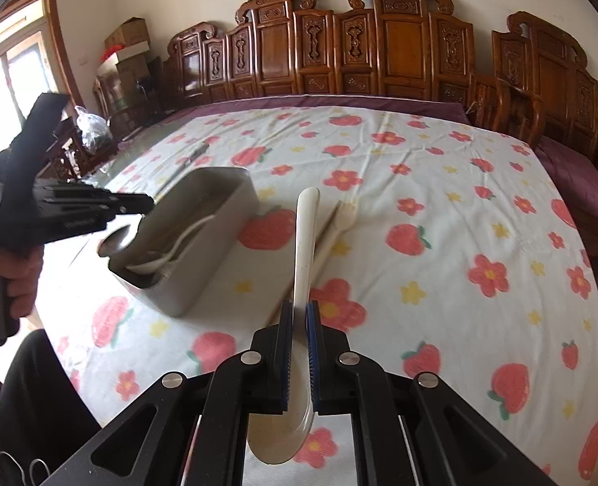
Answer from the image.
Which is closer to where the photo was taken from, point [463, 276] or point [171, 190]?
=> point [463, 276]
What margin of depth does the cloth-covered table at [445, 183] have over point [482, 287]? I need it in cm. Roughly is fine.
=> 12 cm
Estimate the distance from the camera to point [315, 395]. I need it in cm. Roughly is fine.
=> 7 cm
Now find how far the cloth-covered table at [445, 183] is from point [453, 280]. I need it in cm. Roughly is fine.
=> 18 cm
